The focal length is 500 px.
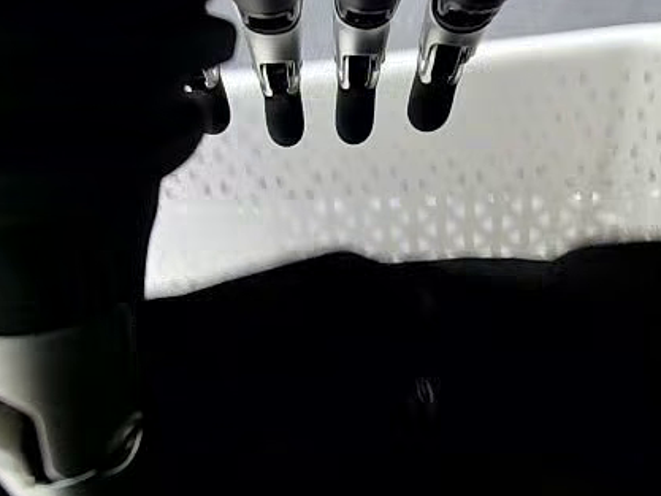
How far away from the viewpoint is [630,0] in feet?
1.256

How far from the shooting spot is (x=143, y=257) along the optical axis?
64 mm

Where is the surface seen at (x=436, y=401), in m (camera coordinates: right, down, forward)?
(0.017, 0.025, 0.080)

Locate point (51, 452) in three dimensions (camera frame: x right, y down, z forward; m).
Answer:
(-0.038, 0.028, 0.067)

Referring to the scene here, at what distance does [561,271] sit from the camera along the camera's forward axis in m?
0.111

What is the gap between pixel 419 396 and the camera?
0.081m

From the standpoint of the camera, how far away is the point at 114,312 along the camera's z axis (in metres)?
0.070

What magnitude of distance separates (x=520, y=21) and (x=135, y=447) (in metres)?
0.436

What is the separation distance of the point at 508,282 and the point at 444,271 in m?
0.015

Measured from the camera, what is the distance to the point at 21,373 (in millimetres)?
66

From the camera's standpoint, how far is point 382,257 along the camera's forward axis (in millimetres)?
252

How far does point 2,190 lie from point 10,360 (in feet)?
0.080

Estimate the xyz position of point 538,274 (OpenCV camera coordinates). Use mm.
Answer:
(47, 6, 115)

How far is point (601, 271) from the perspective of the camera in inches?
4.20

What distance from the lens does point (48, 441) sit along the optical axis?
0.072 meters
